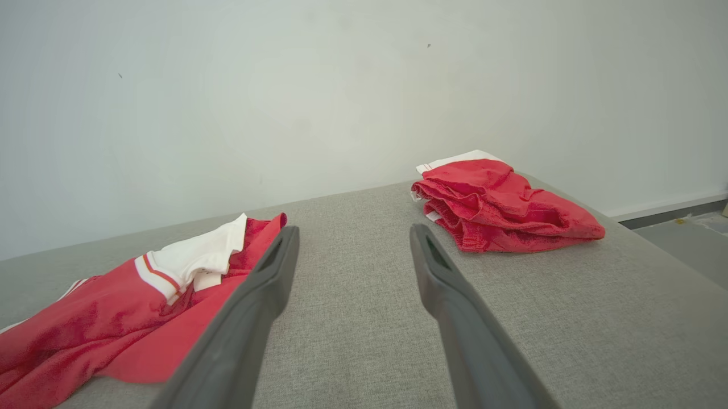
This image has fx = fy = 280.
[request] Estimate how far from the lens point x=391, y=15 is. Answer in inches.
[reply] Approx. 19in.
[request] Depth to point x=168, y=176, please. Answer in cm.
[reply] Approx. 58cm.
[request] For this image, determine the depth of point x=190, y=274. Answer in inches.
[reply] Approx. 10in.
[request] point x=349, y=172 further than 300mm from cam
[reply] Yes.
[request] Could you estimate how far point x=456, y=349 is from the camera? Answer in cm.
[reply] Approx. 7cm.
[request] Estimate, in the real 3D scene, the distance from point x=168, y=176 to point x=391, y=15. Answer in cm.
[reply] Approx. 54cm.
